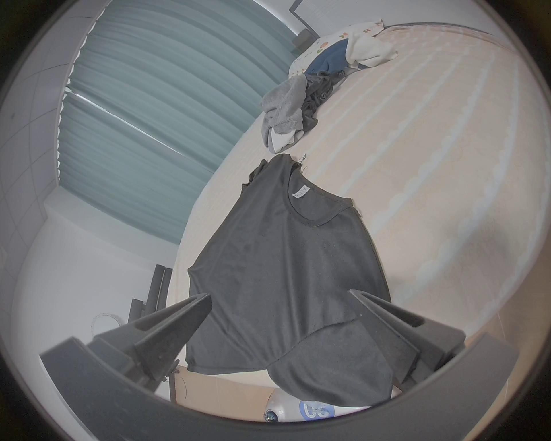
- distance camera to the spot at 192,243: 0.8 metres
- the spot at 248,326 depth: 0.2 metres
- camera-to-spot at 161,303 distance: 1.6 metres
- the spot at 149,211 z distance from camera: 1.8 metres
- sensor-to-spot at 150,261 distance: 1.9 metres
